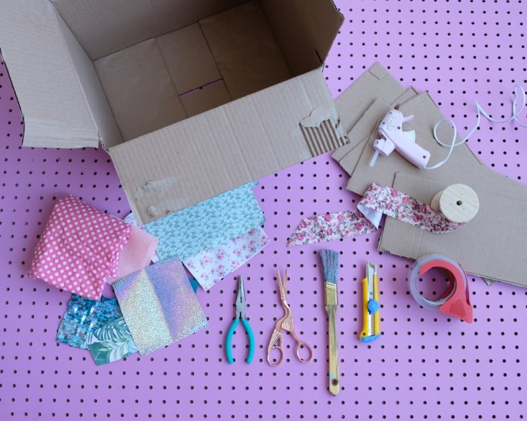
camera to the roll of tape distance pls
Reply in plain English.
Answer: Approximately 1.25 m.
What's the camera's distance to the rose gold scissors? Reply in plain English.
Answer: About 1.28 m.
What distance separates the floral ribbon from the camera? Reply in plain English.
Answer: That's 1.28 m.
What is the distance between the camera and the needle nose pliers? Reply in plain English.
Answer: Around 1.27 m.
Give the depth of the point at [87, 134] relative to the camera. Reply in plain English.
Answer: I'd estimate 1.07 m.
Give the 3D distance separating the paintbrush located at [331, 311] and the floral ribbon located at [370, 218]. Reply in plain English.
Answer: approx 0.17 m
Along the viewing direction, how far away is the paintbrush? Reply in plain English.
Answer: It's about 1.27 m away.
Need depth of the point at [319, 332] from the camera. Reply in plain English.
Answer: Around 1.28 m.
